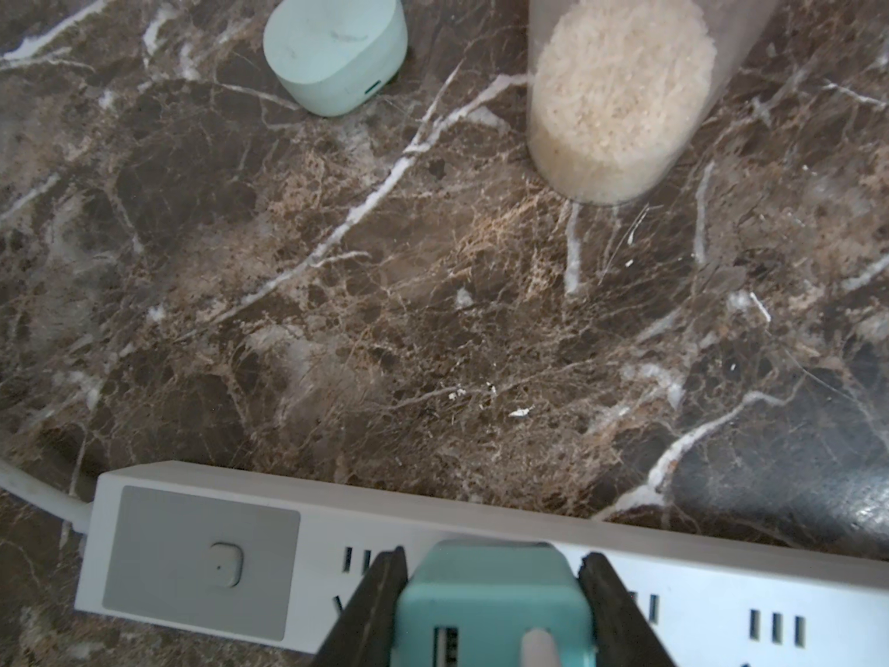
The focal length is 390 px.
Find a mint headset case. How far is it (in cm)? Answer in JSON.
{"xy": [335, 53], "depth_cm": 15.4}
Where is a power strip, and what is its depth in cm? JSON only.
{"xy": [784, 587], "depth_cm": 11.7}
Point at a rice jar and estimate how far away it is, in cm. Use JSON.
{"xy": [618, 103], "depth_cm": 11.8}
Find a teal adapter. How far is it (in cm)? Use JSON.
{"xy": [490, 605], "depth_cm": 7.6}
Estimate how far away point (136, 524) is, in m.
0.134
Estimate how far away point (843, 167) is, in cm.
15.9
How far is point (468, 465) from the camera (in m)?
0.158
